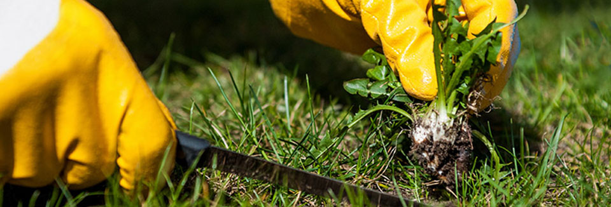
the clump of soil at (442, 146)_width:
0.043 m
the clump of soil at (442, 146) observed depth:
0.574 m
